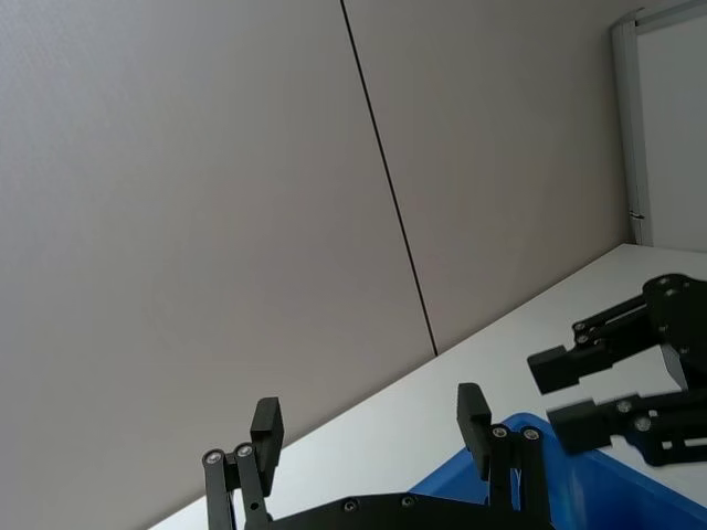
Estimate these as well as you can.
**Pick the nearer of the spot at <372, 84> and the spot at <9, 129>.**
spot at <9, 129>

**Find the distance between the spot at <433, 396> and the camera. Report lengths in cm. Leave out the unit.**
51.9

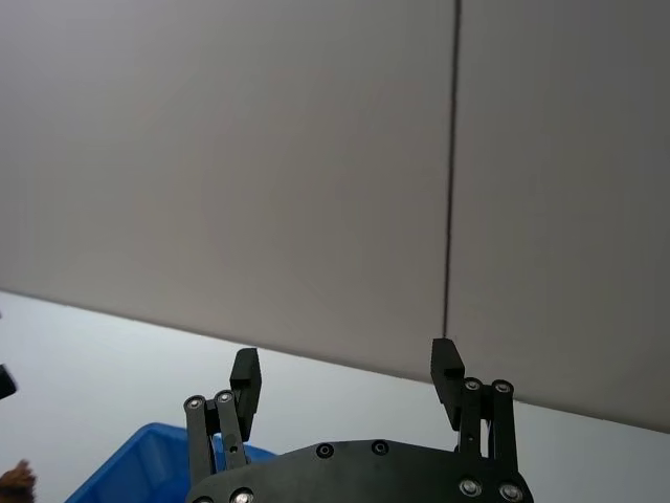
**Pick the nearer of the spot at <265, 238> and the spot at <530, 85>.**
spot at <530, 85>

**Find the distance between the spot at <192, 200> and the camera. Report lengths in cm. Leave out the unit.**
59.0

